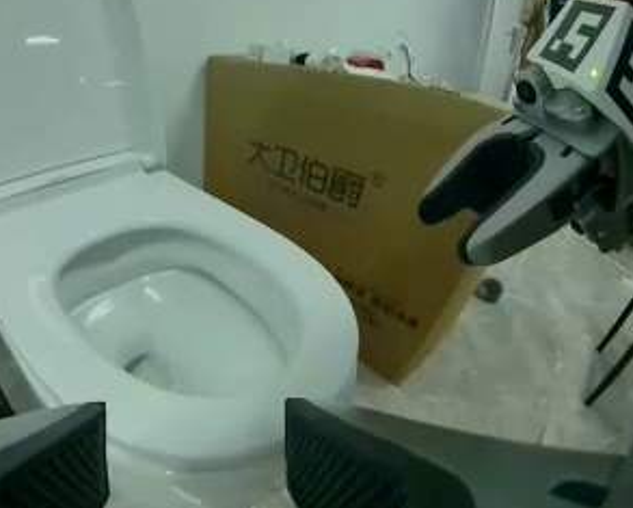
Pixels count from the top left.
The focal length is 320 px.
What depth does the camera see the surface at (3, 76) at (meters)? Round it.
0.30
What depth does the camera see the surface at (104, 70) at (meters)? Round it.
0.45
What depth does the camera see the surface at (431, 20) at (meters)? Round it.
2.04
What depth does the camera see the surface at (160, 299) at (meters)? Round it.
0.54
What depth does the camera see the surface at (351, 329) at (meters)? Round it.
0.34
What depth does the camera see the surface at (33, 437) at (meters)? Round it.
0.05
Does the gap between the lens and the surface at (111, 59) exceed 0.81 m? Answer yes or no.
No
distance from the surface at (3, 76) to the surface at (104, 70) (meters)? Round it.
0.18
